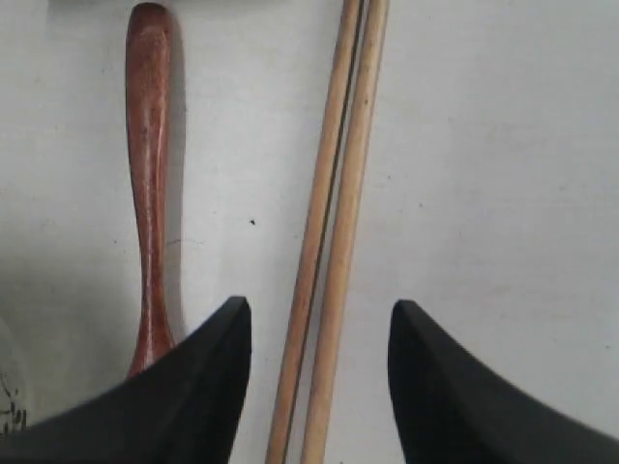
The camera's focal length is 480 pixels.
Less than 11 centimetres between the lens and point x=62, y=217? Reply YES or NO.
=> NO
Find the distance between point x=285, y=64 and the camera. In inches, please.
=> about 6.4 inches
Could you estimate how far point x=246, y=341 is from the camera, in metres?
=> about 0.110 metres
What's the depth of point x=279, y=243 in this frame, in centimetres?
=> about 16.8 centimetres
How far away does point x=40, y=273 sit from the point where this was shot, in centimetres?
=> about 17.9 centimetres
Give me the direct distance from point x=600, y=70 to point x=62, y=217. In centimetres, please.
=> about 19.0 centimetres
